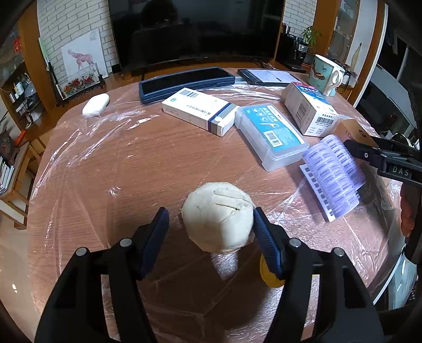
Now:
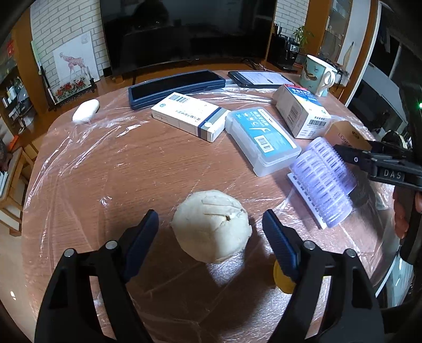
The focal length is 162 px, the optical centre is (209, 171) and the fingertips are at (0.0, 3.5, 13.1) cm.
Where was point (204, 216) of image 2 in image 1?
[214, 206]
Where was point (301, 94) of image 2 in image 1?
[309, 92]
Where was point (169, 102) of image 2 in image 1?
[180, 97]
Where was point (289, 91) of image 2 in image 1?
[298, 89]
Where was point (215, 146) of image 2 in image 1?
[225, 140]
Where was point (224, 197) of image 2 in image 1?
[235, 190]
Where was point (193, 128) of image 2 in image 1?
[203, 122]
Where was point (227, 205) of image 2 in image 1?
[238, 198]
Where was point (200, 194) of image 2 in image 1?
[211, 185]
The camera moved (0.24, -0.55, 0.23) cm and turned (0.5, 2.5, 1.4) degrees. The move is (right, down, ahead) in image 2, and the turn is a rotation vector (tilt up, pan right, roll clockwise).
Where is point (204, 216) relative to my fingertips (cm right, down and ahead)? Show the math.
Same point in image 1: (214, 206)
Lens distortion: small
Without the rotation = (214, 206) rotated by (-0.5, -2.5, -1.4) degrees = (208, 207)
Shift in y = 207 − 216 = -9 px, too small to triangulate
Depth ≈ 10.8 cm
Right of the camera = (x − centre x) × depth ÷ focal length = (204 − 209) × 10.8 ÷ 162 = -0.3 cm
Down from the camera = (y − centre y) × depth ÷ focal length = (216 − 171) × 10.8 ÷ 162 = 3.0 cm
From the fingertips = (right, down, depth) − fingertips = (-0.3, 3.0, 10.8) − (0.0, 3.5, 13.1) = (-0.3, -0.5, -2.3) cm
If I closed now, would that point be between the fingertips? maybe
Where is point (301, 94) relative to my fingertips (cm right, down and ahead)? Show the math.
Same point in image 1: (309, 92)
Lens distortion: too large to triangulate
Depth ≈ 18.1 cm
Right of the camera ≈ 12.8 cm
Down from the camera ≈ -10.8 cm
From the fingertips = (right, down, depth) − fingertips = (12.8, -10.8, 18.1) − (0.0, 3.5, 13.1) = (12.8, -14.3, 5.0) cm
If I closed now, would that point be between the fingertips? no
